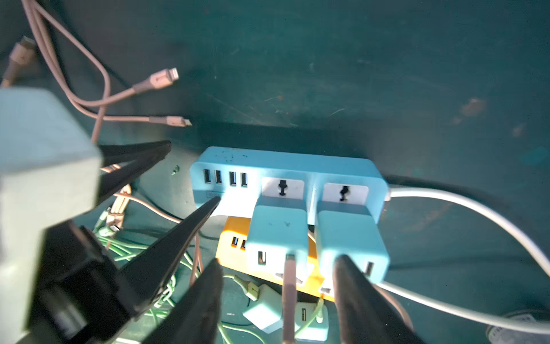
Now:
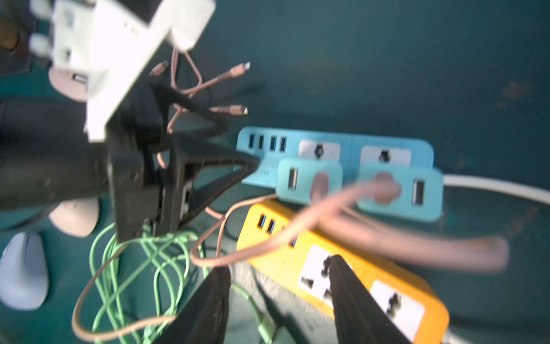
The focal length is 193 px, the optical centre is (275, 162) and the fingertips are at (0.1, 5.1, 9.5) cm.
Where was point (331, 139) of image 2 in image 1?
[294, 176]
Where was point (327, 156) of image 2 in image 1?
[291, 190]
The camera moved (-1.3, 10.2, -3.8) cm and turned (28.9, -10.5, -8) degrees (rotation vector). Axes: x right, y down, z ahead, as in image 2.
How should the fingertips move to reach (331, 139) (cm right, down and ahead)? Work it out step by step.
Match in image 1: (294, 176)
Lens distortion: small
Corrected for the turn = (294, 176) rotated by (-28.9, 10.5, 8) degrees = (328, 297)
Shift in y = 297 − 139 = 158 px
Pixels from centre = 297 − 162 = 135 px
Depth = (focal length × move down − pixels from centre × move ahead) / shift = (193 × 10.2 − 135 × (-3.8)) / 158 = (1968.6 − (-513)) / 158 = 2481.6 / 158 = 15.7 cm
Right of the camera ≈ 4.6 cm
Down from the camera ≈ -1.7 cm
From the fingertips = (right, down, depth) − fingertips = (4.6, -1.7, 15.7) − (0.1, 5.1, 9.5) = (4.5, -6.8, 6.2) cm
Between the fingers? no
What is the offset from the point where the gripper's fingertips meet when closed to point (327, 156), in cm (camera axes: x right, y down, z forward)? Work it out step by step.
Match in image 1: (291, 190)
Lens distortion: small
Corrected for the turn = (291, 190) rotated by (-28.9, 10.5, 8) degrees = (323, 318)
Shift in y = 318 − 156 = 162 px
Pixels from centre = 318 − 162 = 156 px
Depth = (focal length × move down − pixels from centre × move ahead) / shift = (193 × 10.2 − 156 × (-3.8)) / 162 = (1968.6 − (-592.8)) / 162 = 2561.4 / 162 = 15.8 cm
Right of the camera = (x − centre x) × depth / focal length = (327 − 275) × 15.8 / 193 = 4.3 cm
Down from the camera = (y − centre y) × depth / focal length = (156 − 162) × 15.8 / 193 = -0.5 cm
From the fingertips = (right, down, depth) − fingertips = (4.3, -0.5, 15.8) − (0.1, 5.1, 9.5) = (4.2, -5.6, 6.3) cm
Between the fingers? no
